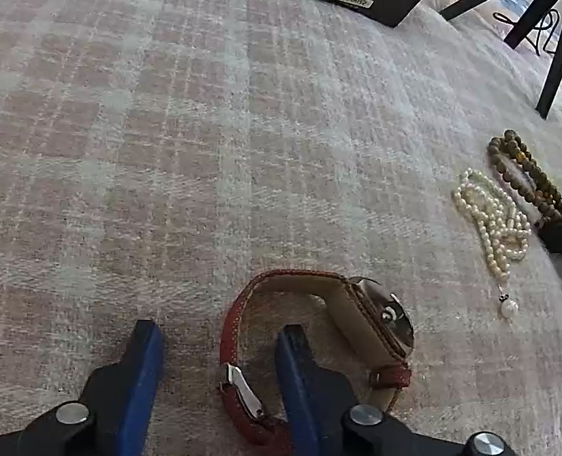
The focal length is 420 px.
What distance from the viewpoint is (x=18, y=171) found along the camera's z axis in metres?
0.121

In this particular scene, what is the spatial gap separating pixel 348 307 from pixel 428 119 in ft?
0.476

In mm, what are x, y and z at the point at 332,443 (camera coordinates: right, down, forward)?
(11, 42, 74)

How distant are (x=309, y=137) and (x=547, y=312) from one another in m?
0.154

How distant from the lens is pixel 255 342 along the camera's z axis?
0.409ft

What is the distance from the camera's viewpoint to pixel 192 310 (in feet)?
0.402

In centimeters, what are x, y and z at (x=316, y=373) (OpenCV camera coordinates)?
(0.9, 3.4, 9.5)

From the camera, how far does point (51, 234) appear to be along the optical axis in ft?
0.381

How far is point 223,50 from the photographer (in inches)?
7.57

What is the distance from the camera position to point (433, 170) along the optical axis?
8.00 inches

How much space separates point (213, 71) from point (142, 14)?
5.5 cm

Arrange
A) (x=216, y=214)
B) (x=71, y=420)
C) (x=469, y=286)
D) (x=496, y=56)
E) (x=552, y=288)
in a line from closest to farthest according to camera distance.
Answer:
(x=71, y=420), (x=216, y=214), (x=469, y=286), (x=552, y=288), (x=496, y=56)

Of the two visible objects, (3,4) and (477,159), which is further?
(477,159)

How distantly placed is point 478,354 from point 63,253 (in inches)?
6.35

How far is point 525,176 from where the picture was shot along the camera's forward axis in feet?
0.797

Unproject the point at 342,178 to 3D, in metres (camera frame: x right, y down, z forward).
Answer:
(0.026, -0.020, 0.174)

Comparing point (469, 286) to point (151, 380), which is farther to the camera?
point (469, 286)

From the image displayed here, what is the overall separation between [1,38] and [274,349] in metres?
0.179

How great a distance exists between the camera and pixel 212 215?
142 millimetres

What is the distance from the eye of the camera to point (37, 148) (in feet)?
0.421

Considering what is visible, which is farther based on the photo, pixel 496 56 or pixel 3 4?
pixel 496 56

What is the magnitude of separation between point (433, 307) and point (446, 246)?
33mm

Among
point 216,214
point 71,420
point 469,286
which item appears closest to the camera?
point 71,420
